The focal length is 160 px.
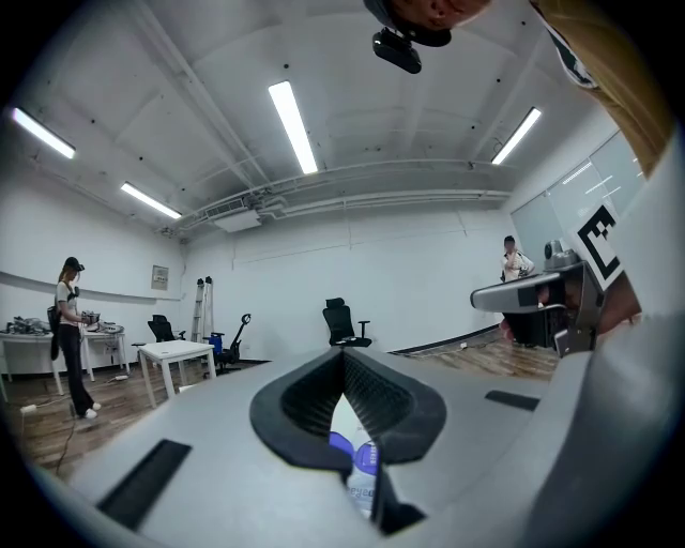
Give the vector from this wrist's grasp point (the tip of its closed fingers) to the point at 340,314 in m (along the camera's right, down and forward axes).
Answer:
(-0.012, 0.707, 2.643)

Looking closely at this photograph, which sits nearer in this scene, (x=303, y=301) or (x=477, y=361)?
(x=477, y=361)

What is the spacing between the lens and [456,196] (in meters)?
2.748

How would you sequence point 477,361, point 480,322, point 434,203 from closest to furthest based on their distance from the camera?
point 477,361, point 480,322, point 434,203

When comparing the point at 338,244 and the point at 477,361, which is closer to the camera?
the point at 477,361

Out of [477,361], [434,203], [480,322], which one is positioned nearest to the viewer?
[477,361]

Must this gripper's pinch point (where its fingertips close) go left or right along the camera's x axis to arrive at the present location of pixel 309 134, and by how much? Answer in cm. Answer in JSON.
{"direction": "left", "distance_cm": 50.2}

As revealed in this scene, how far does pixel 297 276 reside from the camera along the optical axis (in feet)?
10.039

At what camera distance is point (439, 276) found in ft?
9.388

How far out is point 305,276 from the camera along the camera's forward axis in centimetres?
305.0

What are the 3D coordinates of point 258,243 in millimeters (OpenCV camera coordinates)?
(-1796, -591, 3268)

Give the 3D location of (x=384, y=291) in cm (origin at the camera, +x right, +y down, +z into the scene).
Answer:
(80.1, 38.7, 288.9)

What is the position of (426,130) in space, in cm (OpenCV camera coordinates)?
(150.7, -248.6, 211.1)

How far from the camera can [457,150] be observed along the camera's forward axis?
264.0 centimetres

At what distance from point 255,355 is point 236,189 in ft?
11.047

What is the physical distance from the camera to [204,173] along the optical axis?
2.067 m

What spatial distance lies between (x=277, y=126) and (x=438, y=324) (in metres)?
4.253

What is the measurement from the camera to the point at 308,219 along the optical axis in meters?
3.290

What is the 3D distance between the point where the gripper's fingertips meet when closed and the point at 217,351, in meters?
2.756

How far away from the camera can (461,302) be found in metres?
2.732

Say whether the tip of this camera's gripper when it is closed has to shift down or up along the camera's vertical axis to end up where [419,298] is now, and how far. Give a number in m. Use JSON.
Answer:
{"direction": "down", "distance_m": 0.461}

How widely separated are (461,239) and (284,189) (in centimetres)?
376.8

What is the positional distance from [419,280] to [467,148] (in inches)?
127.62

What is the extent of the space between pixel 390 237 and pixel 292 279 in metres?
2.088

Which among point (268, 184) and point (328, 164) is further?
point (328, 164)

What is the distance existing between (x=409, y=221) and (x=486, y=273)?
2062 mm

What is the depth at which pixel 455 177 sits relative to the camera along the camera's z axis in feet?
9.893
